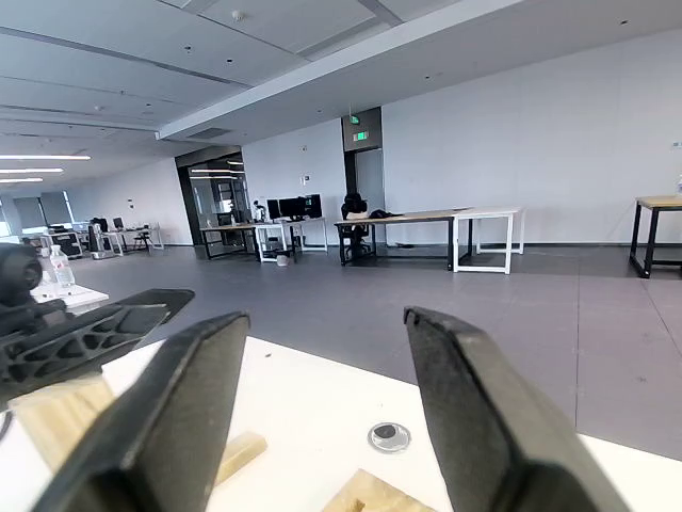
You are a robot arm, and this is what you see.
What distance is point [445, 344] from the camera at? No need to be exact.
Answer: roughly 7cm
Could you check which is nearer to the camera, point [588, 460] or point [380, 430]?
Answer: point [588, 460]
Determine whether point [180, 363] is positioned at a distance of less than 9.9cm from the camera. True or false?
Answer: true
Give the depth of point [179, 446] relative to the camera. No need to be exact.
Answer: roughly 6cm
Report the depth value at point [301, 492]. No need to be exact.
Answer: roughly 33cm
